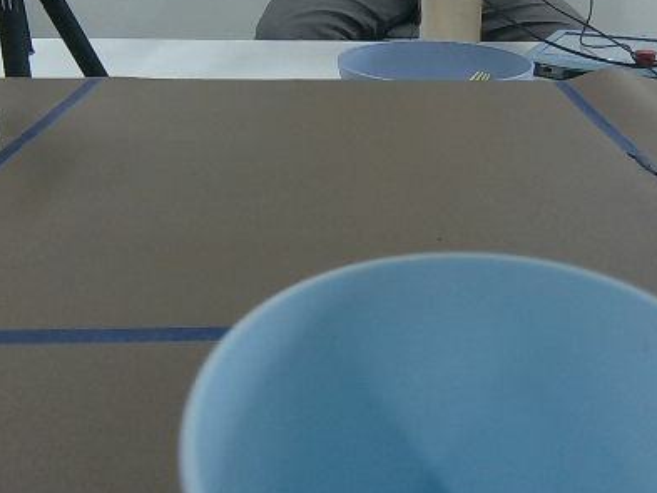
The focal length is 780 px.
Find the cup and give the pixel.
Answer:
(488, 423)

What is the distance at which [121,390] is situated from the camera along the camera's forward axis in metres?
0.285

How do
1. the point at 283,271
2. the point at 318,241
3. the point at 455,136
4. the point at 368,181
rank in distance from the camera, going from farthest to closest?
the point at 455,136 → the point at 368,181 → the point at 318,241 → the point at 283,271

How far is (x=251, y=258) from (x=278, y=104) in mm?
257

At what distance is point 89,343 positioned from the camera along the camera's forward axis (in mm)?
311

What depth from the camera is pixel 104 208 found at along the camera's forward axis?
0.428 m

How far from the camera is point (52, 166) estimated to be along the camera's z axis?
1.596ft

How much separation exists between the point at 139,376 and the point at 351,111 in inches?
13.48

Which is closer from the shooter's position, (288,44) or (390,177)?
(390,177)

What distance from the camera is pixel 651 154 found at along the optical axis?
49.2 cm

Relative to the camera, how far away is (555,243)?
380 millimetres

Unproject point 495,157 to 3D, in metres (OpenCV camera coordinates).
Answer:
(0.107, -0.057, 0.489)

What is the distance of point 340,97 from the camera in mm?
616

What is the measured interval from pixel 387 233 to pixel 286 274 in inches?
2.52

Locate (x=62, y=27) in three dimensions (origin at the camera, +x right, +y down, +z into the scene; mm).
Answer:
(-281, -233, 839)

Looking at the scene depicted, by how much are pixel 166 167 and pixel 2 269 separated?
0.448ft

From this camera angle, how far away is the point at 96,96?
62.4cm

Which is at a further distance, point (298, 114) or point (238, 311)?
point (298, 114)
